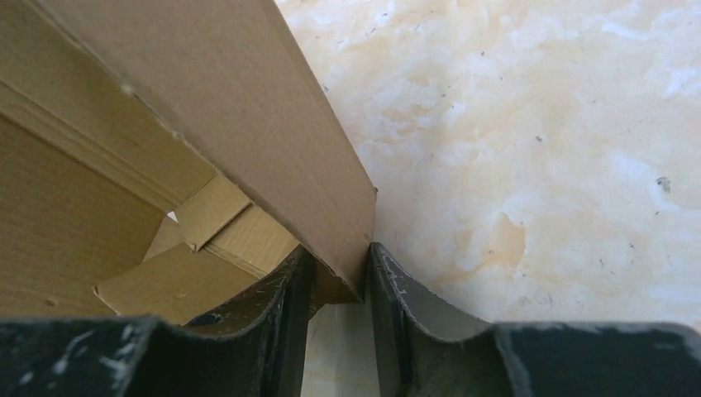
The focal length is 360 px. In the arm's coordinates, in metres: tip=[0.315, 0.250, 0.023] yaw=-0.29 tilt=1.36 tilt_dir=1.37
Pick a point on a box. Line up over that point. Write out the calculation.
Box: at (183, 169)
Spot straight below the gripper: (350, 257)
Gap right in the image ~ -0.076 m
Gap up in the image ~ 0.043 m
Image right, in the arm's axes = (cos(yaw), sin(yaw)) = (cos(-0.29), sin(-0.29)) = (0.958, -0.286)
Image up, in the arm's axes = (-sin(yaw), cos(yaw)) = (0.286, 0.958)
Move = gap right * image right + gap up * image up = -0.076 * (0.958, -0.286) + 0.043 * (0.286, 0.958) = (-0.061, 0.063) m
Target = tip + move = (0.315, 0.250) + (-0.061, 0.063) = (0.254, 0.313) m
Distance to move = sqrt((-0.061)**2 + 0.063**2) = 0.088 m
Lined up before moving (within 0.02 m)? 0.088 >= 0.02, so no
